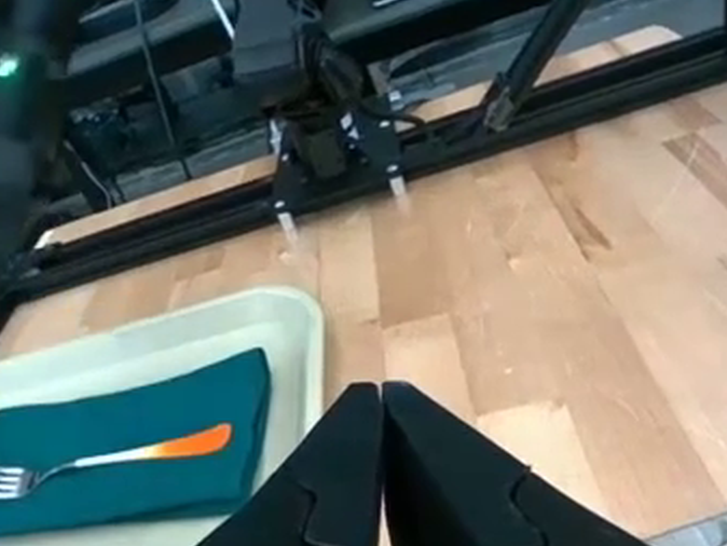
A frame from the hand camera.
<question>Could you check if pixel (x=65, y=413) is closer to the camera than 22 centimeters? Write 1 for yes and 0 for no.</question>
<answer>0</answer>
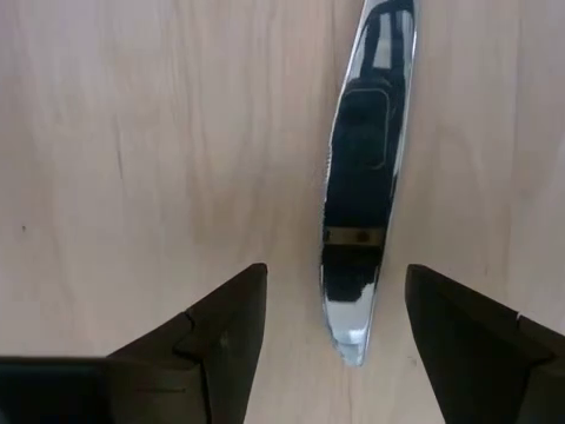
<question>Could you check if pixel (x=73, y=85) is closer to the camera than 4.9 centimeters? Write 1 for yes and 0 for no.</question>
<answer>0</answer>
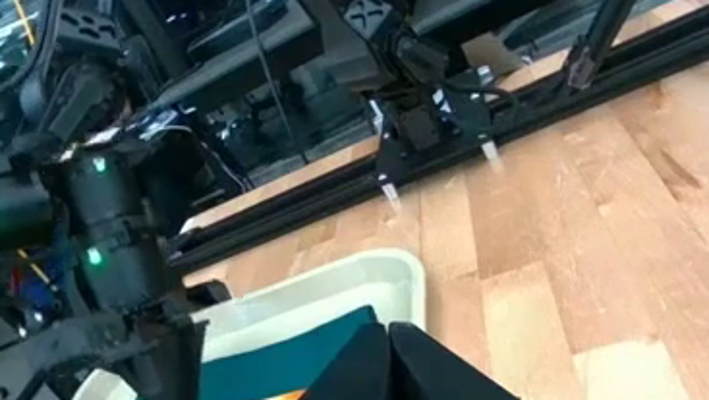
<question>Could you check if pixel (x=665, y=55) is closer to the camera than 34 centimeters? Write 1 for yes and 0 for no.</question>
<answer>0</answer>
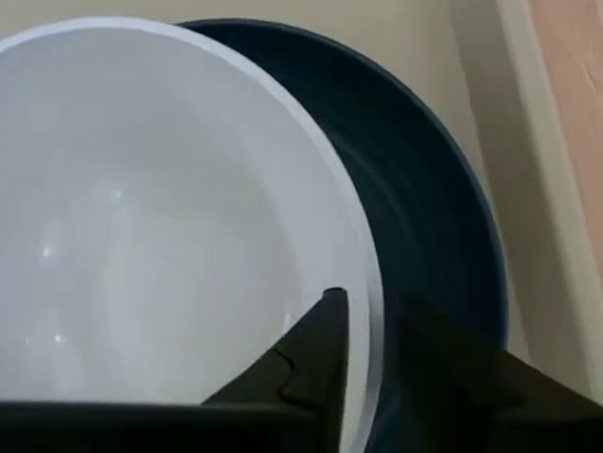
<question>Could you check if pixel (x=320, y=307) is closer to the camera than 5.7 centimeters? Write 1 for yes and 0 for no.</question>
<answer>0</answer>
